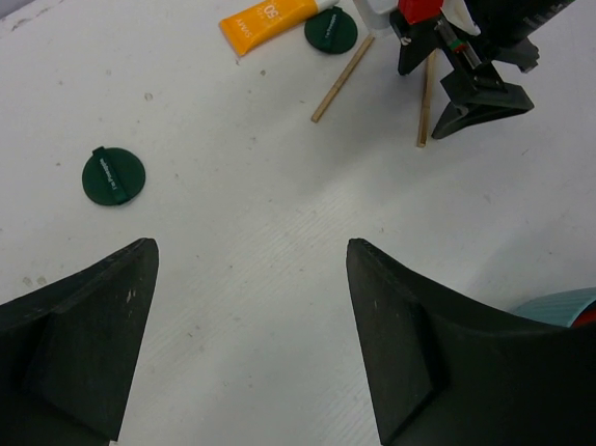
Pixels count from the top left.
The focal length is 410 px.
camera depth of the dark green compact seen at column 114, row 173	33 centimeters
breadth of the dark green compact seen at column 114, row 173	5 centimeters
